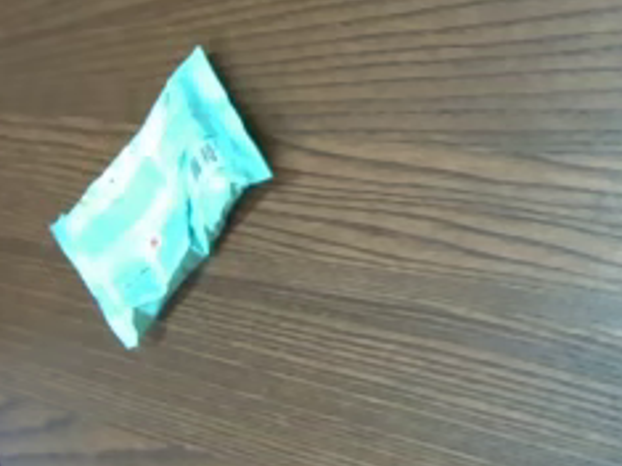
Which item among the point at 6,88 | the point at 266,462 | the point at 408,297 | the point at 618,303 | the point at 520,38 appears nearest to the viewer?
the point at 618,303

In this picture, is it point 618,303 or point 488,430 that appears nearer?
point 618,303

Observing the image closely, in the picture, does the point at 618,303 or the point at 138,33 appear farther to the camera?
the point at 138,33

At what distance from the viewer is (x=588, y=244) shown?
0.34m

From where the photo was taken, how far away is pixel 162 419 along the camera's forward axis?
0.47m

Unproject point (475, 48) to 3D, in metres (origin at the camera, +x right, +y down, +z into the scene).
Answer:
(0.073, -0.082, 0.371)

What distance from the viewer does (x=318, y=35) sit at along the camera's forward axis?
1.366 feet

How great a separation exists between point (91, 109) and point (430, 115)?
212 millimetres

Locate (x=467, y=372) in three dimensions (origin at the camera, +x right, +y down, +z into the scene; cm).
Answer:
(6.9, 6.0, 37.3)

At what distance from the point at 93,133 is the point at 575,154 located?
0.28 meters

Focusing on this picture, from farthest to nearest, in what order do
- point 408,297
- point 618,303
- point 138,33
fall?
point 138,33
point 408,297
point 618,303

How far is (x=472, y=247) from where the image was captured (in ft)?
1.22

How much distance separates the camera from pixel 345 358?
1.332 feet

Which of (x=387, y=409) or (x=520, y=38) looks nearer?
(x=520, y=38)

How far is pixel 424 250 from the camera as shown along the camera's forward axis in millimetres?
385

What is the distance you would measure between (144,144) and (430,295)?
0.17m

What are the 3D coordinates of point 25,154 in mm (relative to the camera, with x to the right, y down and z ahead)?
(-167, -47, 528)

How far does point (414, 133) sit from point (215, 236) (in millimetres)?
115

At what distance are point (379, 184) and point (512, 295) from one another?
8.1 centimetres

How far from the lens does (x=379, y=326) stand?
15.60 inches

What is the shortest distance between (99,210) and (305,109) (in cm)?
12.8

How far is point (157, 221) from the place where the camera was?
43.6cm

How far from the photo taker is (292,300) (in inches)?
16.66
